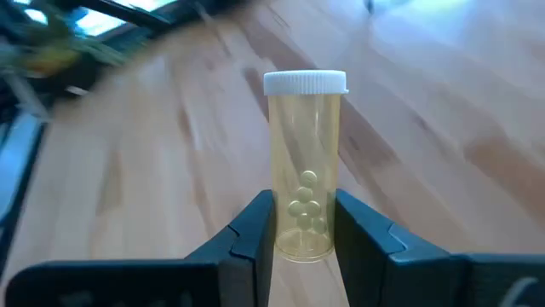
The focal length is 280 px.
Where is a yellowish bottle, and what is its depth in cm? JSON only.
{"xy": [303, 92], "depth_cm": 8.5}
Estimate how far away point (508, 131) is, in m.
0.226
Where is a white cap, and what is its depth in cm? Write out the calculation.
Location: (290, 82)
Opposite edges: (264, 83), (344, 81)
Size in pixels = sqrt((344 - 264)^2 + (83 - 81)^2) = 80 px
Actual size ≈ 2.6 cm
Depth = focal length * actual size / size in pixels = 280 * 2.6 / 80 = 9.1 cm
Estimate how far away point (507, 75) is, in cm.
25.9
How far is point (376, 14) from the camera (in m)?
0.375
